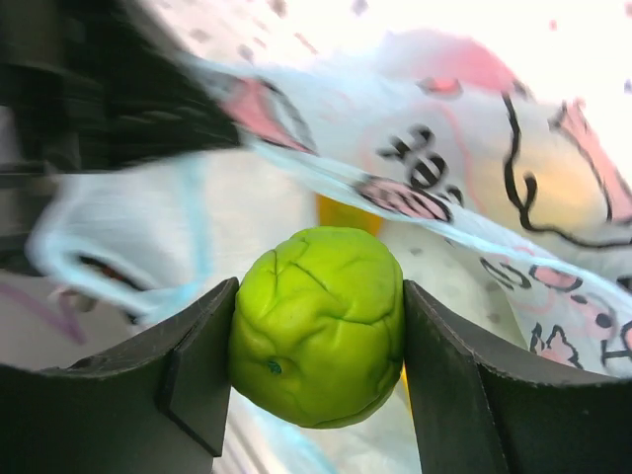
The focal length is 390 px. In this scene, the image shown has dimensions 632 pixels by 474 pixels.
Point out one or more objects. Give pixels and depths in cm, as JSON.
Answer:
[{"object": "green fruit", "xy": [318, 320], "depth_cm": 11.1}]

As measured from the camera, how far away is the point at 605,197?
230 millimetres

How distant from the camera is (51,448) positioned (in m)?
0.050

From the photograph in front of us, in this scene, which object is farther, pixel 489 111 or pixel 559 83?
pixel 559 83

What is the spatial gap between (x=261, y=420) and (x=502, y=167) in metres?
0.298

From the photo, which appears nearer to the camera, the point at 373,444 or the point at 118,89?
the point at 118,89

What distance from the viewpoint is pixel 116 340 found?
0.427 metres

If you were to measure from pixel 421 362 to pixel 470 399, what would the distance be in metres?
0.038

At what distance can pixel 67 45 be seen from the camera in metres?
0.124

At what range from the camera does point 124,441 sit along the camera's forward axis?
0.063 meters

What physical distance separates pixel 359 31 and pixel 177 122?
0.250m

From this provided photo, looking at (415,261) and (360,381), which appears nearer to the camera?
(360,381)

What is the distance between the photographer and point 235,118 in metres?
0.184

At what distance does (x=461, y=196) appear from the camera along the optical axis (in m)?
0.221

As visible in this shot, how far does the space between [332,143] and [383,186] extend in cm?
3.6

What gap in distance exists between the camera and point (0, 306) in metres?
0.427

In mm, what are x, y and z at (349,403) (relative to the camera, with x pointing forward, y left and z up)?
(113, -7, -47)

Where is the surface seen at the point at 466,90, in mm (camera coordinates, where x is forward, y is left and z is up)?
(200, -74, 79)
